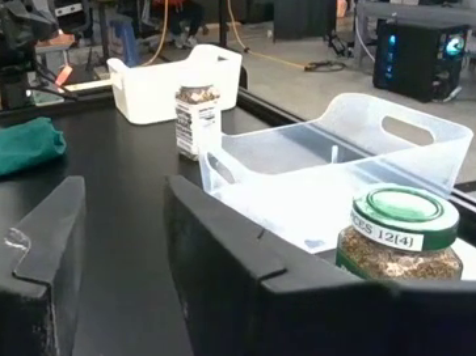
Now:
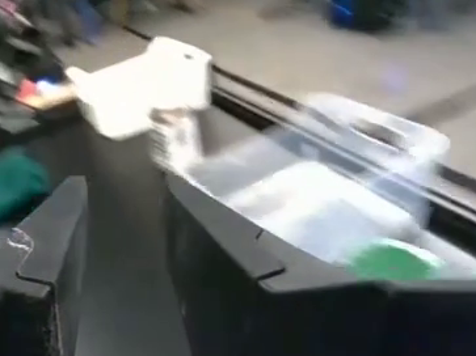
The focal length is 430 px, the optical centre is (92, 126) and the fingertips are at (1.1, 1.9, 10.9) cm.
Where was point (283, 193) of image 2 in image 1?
[301, 186]
